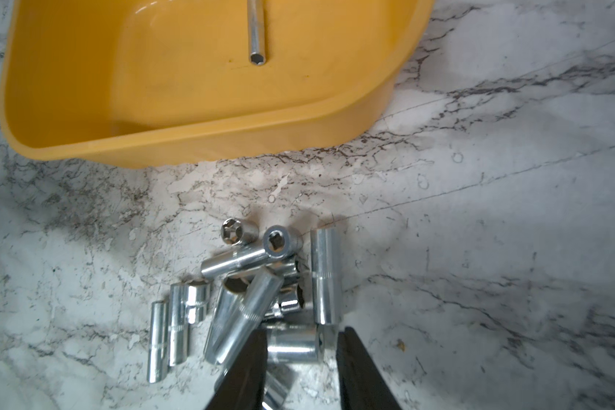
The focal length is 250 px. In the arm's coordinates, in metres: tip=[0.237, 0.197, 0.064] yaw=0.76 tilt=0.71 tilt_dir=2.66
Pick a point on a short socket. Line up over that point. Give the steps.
Short socket: at (292, 348)
Going straight down, the gripper lands at: (325, 320)
Error right in the picture ≈ -0.017 m
Error up in the picture ≈ -0.014 m
Picture right, in the arm's axes = (cos(yaw), sin(yaw)) = (cos(0.76), sin(0.76)) = (0.725, 0.689)
Picture up, in the arm's axes = (-sin(yaw), cos(yaw)) = (-0.689, 0.725)
Move = error right × picture right + error up × picture up = -0.017 × (0.725, 0.689) + (-0.014) × (-0.689, 0.725) = (-0.003, -0.022) m
New position = tip + move = (0.237, 0.197) + (-0.003, -0.022) = (0.234, 0.175) m
Distance to move = √((-0.003)² + (-0.022)²) = 0.022 m
Lined up to begin with (within 0.02 m)? 0.022 ≥ 0.02, so no
